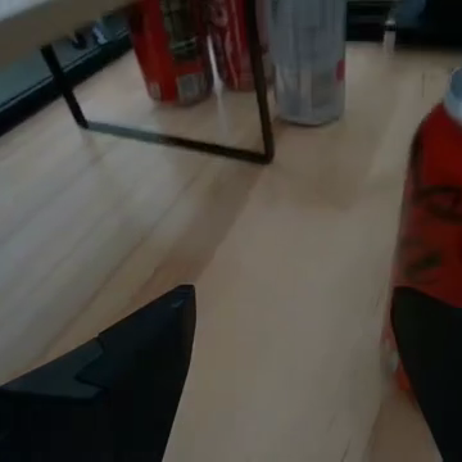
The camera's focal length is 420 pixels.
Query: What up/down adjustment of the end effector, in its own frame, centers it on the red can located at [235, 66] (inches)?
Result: 2.8 in up.
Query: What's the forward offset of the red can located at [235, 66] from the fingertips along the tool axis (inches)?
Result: 12.1 in.
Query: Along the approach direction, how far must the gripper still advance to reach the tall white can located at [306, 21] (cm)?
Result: 21.3 cm.
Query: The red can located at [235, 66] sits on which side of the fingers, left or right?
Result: Left.
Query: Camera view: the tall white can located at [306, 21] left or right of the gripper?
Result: Right.
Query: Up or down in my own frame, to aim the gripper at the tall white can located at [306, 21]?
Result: Up.
